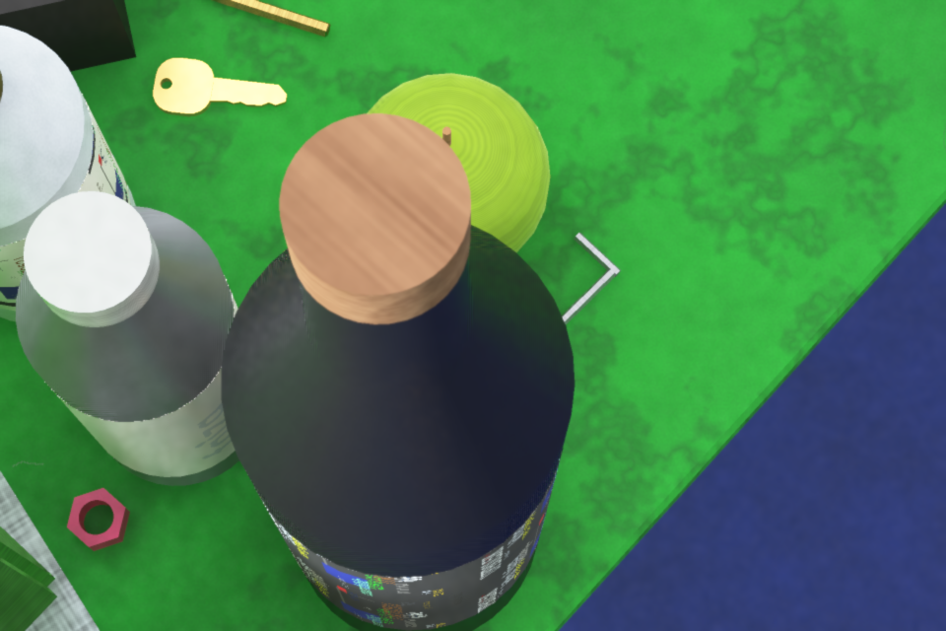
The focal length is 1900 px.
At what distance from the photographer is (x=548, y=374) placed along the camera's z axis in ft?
1.292

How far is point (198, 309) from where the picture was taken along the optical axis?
482mm

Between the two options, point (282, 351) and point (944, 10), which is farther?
point (944, 10)

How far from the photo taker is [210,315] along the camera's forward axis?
486 millimetres

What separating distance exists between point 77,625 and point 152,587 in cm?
2.5

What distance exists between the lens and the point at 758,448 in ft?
4.845

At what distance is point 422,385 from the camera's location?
353 mm

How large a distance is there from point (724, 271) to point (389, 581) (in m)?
0.211

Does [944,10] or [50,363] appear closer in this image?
[50,363]

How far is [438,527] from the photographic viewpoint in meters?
0.392

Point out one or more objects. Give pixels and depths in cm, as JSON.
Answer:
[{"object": "nut", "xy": [81, 512], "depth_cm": 58.1}, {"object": "bottle", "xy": [130, 332], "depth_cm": 46.6}]

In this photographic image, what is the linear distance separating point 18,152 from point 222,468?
0.128m

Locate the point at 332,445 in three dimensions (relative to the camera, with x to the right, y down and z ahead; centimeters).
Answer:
(-2.7, 2.5, 37.2)

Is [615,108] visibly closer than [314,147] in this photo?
No

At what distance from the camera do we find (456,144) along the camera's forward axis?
0.559 metres

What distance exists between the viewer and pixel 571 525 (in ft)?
1.927

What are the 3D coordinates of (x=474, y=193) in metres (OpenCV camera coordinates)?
(0.000, -0.036, 0.558)

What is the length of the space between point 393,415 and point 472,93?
0.741 feet
